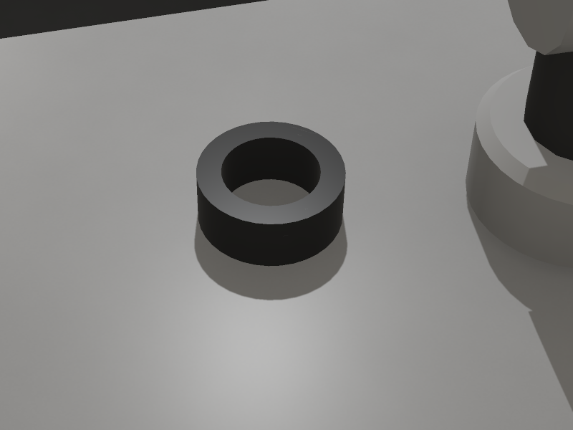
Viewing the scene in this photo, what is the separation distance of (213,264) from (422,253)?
0.221 ft

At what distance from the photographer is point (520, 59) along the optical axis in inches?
18.79

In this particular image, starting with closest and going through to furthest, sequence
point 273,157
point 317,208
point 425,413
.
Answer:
point 425,413 < point 317,208 < point 273,157

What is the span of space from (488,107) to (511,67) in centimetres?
7.5

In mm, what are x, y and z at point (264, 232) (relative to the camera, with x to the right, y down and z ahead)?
(-7, 5, 389)

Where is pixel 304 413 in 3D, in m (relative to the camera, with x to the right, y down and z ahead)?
(0.005, 0.057, 0.360)

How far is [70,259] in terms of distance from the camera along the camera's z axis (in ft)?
1.313

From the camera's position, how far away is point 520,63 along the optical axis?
1.560ft

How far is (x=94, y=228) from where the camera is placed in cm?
41.0

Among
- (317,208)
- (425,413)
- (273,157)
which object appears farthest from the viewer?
(273,157)

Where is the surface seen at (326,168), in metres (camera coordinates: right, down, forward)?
(0.013, -0.015, 0.404)

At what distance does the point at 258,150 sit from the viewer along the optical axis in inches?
16.45

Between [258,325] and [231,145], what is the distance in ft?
0.210

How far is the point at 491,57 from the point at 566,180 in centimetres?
11.0

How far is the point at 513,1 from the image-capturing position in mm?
369

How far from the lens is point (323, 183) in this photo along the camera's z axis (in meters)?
0.400

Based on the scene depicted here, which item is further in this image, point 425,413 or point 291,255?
point 291,255

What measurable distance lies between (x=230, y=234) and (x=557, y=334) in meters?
0.105

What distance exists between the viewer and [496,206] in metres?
0.398

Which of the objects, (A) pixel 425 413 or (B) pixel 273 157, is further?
(B) pixel 273 157

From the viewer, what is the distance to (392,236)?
0.410m

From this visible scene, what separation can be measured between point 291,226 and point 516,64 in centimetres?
13.6
